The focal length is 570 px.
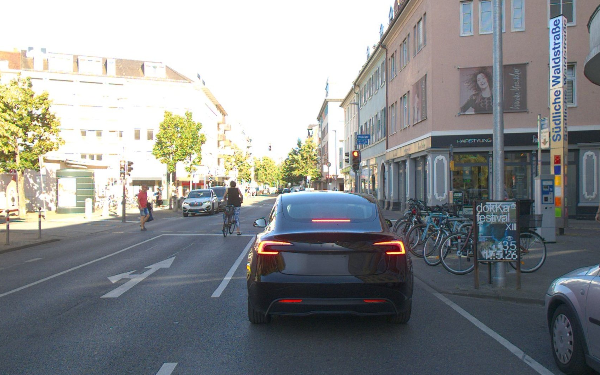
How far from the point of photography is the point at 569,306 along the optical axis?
4.88 meters

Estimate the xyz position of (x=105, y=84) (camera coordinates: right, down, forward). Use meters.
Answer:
(-27.10, -13.69, 80.19)

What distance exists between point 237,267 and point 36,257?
5941 millimetres

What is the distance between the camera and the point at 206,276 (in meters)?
9.96

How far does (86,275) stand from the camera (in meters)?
10.3

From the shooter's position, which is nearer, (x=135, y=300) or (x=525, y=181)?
(x=135, y=300)

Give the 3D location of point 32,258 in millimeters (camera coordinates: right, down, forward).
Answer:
(-6474, 1627, 13941)

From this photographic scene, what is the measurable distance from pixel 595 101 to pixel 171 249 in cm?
1988

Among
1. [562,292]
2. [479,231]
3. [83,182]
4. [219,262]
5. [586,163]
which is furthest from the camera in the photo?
[83,182]

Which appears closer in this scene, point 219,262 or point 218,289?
point 218,289

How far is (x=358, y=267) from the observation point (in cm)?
572

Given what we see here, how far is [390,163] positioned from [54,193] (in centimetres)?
2458

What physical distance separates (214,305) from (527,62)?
894 inches

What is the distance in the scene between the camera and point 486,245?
8.53 meters

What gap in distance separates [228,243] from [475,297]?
29.5ft

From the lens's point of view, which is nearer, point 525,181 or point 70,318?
point 70,318

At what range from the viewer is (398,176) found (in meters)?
37.3

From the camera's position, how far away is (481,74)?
87.0 feet

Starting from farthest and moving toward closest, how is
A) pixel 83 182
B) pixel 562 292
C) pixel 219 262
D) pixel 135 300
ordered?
pixel 83 182, pixel 219 262, pixel 135 300, pixel 562 292

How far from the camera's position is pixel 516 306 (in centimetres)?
738

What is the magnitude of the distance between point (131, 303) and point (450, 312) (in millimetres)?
4156

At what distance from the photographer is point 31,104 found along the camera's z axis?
33363 millimetres

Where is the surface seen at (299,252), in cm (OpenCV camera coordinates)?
(0, 62, 575)
